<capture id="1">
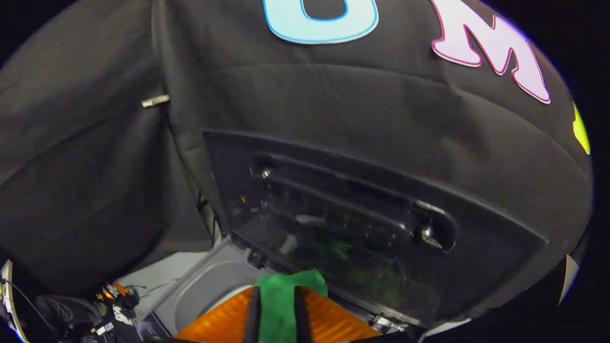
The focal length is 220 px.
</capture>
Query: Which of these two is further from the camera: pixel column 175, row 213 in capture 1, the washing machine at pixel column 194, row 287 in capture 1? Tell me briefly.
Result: Probably pixel column 175, row 213 in capture 1.
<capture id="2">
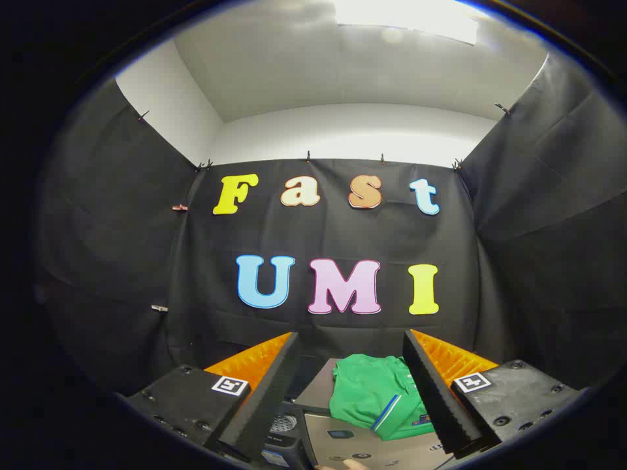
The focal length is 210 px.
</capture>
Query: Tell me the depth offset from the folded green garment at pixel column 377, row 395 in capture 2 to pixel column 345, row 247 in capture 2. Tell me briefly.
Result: 82.4 centimetres farther.
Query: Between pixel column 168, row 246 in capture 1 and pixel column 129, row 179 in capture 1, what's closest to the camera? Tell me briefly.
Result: The nearer one is pixel column 129, row 179 in capture 1.
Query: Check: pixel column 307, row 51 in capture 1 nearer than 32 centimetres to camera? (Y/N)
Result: N.
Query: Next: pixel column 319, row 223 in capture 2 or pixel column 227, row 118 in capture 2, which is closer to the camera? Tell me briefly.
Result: Pixel column 319, row 223 in capture 2, it seems.
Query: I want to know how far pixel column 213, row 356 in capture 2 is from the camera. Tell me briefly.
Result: 90.6 centimetres.
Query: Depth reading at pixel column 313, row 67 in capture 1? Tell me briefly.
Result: 48.2 centimetres from the camera.
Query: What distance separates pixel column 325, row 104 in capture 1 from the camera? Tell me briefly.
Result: Around 52.6 centimetres.
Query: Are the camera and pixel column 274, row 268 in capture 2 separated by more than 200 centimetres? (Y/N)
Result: N.
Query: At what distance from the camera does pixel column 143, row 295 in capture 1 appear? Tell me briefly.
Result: Depth: 71.2 centimetres.
